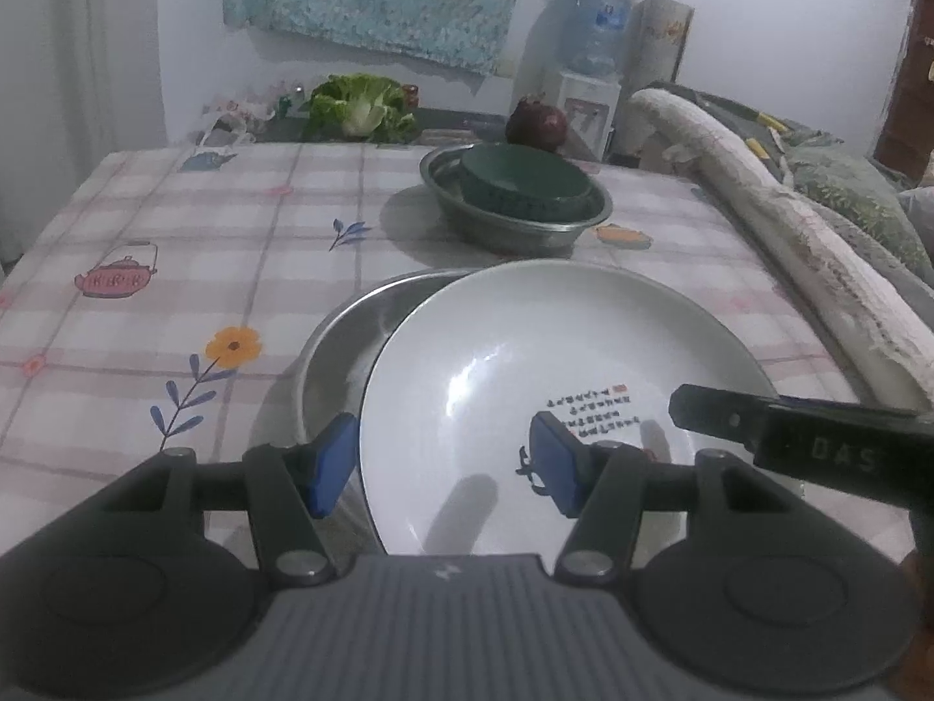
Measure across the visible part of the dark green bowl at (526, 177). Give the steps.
Actual span: about 10.7 cm
Edge pixels: (460, 173), (589, 192)
Span in pixels = sqrt((589 - 460)^2 + (192 - 173)^2) = 130 px
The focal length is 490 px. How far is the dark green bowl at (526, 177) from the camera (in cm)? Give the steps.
Distance from the camera = focal length * actual span / span in pixels = 490 * 10.7 / 130 = 40.3 cm
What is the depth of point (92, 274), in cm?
31.0
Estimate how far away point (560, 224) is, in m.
0.347
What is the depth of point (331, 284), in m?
0.335
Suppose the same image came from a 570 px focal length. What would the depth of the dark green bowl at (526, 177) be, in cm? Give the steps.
Distance from the camera = focal length * actual span / span in pixels = 570 * 10.7 / 130 = 46.9 cm
